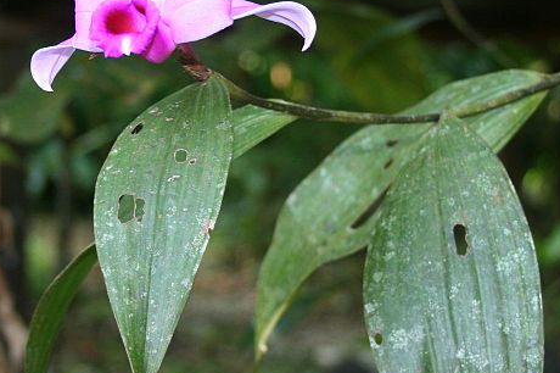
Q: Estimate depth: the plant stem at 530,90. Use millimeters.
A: ~713 mm.
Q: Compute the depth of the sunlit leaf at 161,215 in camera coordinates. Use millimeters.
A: ~607 mm.
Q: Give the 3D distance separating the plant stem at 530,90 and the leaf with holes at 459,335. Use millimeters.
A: ~136 mm.
